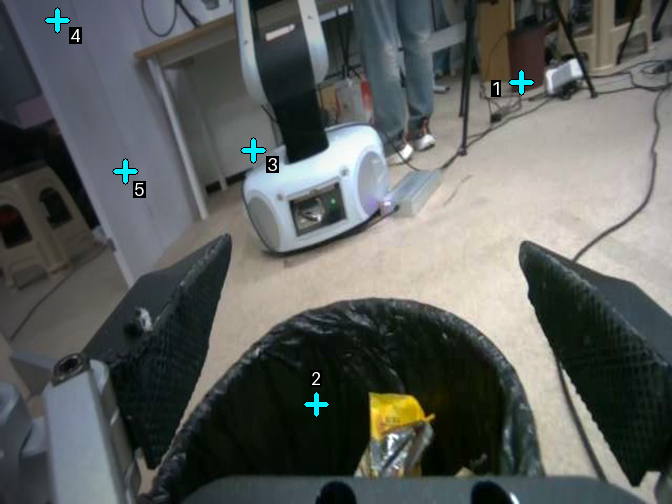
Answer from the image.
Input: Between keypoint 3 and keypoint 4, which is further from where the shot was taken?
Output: keypoint 3
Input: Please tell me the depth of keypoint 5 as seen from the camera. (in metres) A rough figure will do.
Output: 1.4 m
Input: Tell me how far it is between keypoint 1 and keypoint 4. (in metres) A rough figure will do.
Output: 2.1 m
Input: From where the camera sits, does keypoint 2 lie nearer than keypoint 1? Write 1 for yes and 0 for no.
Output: 1
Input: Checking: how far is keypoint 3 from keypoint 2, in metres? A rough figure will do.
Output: 2.1 m
